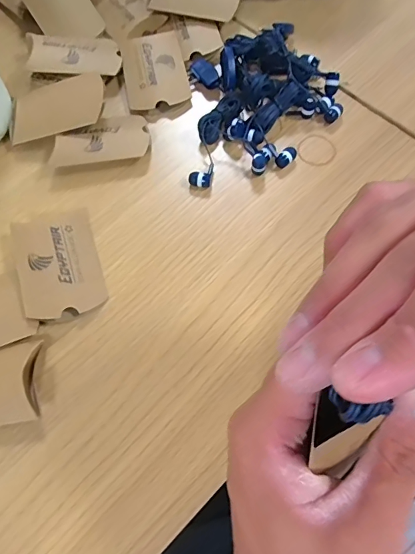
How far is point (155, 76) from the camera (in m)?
0.380
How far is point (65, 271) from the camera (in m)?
0.309
